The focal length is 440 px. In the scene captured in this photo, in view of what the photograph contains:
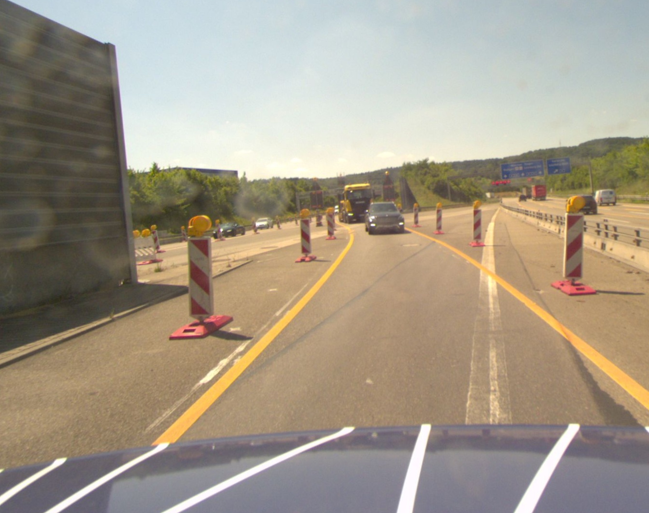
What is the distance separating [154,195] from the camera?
247ft

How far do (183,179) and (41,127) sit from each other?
255ft

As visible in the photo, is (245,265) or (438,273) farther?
(245,265)

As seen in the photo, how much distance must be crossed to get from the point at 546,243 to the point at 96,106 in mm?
13188

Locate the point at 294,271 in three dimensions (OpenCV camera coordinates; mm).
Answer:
(-582, 366, 12453)

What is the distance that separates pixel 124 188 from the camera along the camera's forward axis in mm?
11886

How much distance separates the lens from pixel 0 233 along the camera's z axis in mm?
9240

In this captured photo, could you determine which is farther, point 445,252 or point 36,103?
point 445,252

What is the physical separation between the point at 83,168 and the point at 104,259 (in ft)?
6.69

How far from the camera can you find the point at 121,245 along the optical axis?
11751 millimetres

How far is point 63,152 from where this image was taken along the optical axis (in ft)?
34.3

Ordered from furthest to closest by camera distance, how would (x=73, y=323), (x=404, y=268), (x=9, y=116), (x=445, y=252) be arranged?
(x=445, y=252) → (x=404, y=268) → (x=9, y=116) → (x=73, y=323)

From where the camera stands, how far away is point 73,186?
420 inches

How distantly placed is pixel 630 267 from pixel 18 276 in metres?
11.8

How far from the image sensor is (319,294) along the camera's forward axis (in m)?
8.99

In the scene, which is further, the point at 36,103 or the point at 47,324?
the point at 36,103

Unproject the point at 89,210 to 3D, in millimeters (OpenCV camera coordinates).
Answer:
(-4842, -1096, 11009)

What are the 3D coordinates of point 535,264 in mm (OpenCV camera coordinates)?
(5152, 231, 9736)

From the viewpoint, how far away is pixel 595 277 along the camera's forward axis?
774cm

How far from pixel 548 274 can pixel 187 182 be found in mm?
82855

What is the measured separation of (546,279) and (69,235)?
9.77 m

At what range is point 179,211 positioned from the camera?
78.5m

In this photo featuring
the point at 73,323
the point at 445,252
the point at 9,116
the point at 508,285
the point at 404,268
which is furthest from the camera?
the point at 445,252
